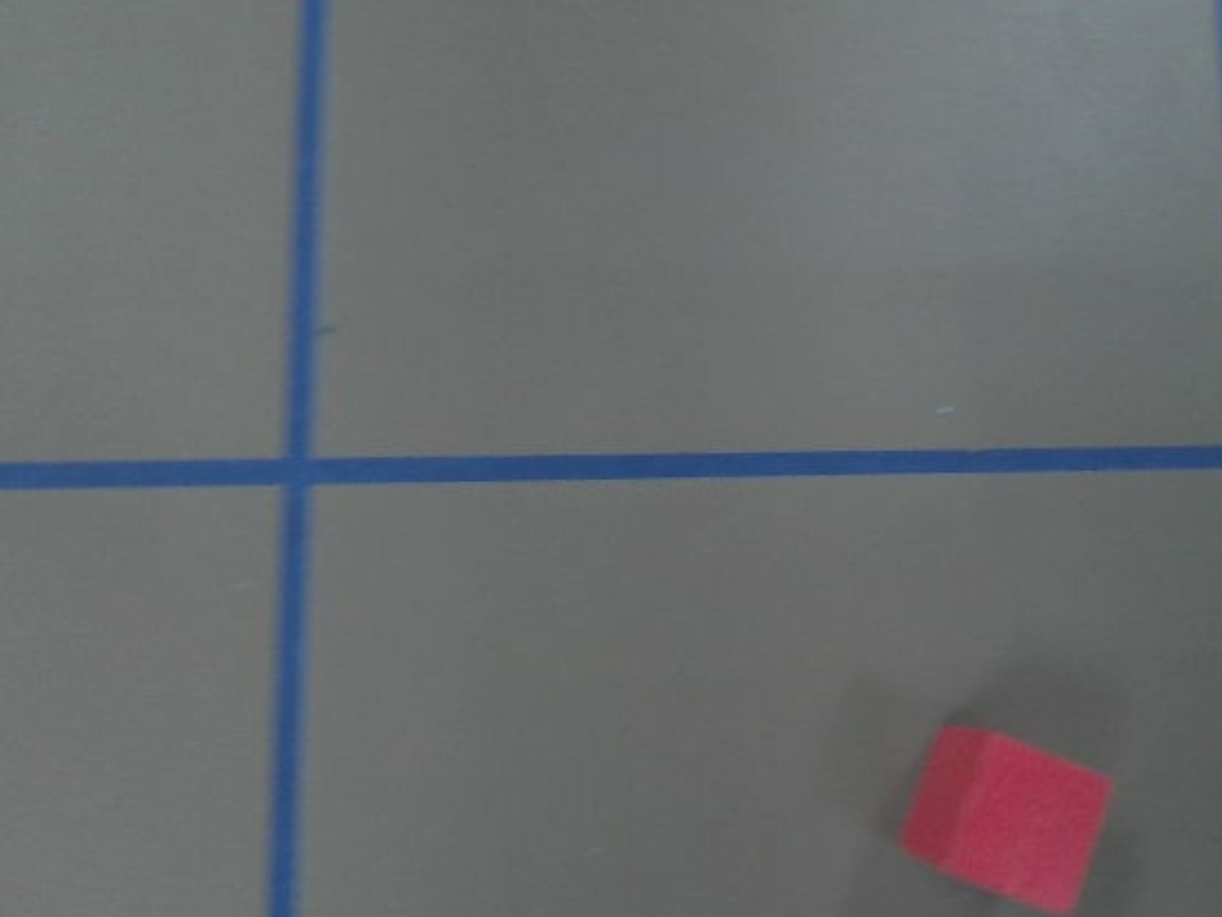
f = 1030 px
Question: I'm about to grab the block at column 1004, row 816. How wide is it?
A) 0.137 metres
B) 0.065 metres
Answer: B)

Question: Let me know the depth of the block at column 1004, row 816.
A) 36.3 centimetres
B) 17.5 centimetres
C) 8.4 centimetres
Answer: A)

